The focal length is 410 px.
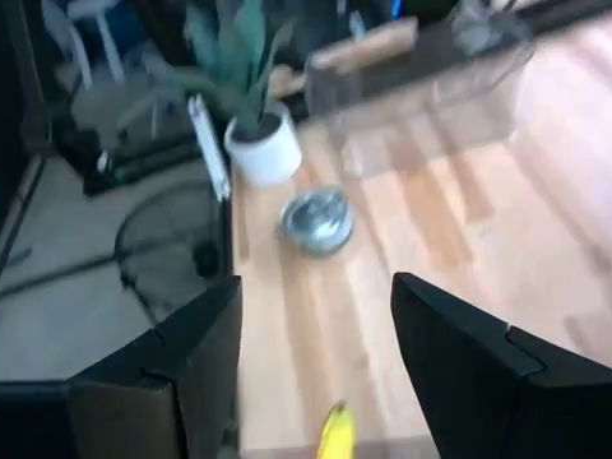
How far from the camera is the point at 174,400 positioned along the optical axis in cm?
5.8

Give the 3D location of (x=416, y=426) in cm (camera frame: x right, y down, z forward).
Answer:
(9.5, 17.0, 36.2)

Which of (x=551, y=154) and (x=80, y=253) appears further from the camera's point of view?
(x=80, y=253)

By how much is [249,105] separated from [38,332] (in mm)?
1634

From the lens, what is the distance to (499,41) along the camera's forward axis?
541mm

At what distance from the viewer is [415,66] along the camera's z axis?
64.0 cm

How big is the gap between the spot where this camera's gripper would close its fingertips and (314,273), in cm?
37.6

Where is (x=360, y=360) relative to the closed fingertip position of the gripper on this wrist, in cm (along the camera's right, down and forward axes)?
(4.7, 11.0, 30.1)

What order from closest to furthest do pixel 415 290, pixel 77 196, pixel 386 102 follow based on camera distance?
pixel 415 290
pixel 386 102
pixel 77 196

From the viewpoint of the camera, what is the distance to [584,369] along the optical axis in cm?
6.2

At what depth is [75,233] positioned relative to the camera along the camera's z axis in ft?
6.43

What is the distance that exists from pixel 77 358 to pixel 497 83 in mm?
1623

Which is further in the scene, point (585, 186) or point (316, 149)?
point (316, 149)

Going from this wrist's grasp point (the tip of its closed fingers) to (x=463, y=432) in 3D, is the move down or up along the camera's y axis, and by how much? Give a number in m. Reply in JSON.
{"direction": "down", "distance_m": 0.018}

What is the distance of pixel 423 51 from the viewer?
62.1 centimetres

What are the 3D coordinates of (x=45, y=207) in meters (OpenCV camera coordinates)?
(-1.421, -0.122, 2.181)

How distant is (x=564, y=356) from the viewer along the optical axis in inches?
2.59

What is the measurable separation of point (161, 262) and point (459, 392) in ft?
4.33

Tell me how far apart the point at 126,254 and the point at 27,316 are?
879mm

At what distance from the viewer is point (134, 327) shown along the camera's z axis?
1513 millimetres

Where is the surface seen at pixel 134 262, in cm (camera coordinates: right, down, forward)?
(-53.2, 10.0, 126.1)

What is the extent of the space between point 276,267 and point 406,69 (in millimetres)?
373

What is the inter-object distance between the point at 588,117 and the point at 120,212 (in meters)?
1.90

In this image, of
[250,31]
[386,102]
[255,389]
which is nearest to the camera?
[255,389]

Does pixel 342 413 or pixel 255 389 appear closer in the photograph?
pixel 342 413

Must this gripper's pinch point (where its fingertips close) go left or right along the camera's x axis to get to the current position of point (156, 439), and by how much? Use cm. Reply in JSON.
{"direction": "left", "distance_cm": 2.4}

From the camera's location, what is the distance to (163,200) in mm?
1110
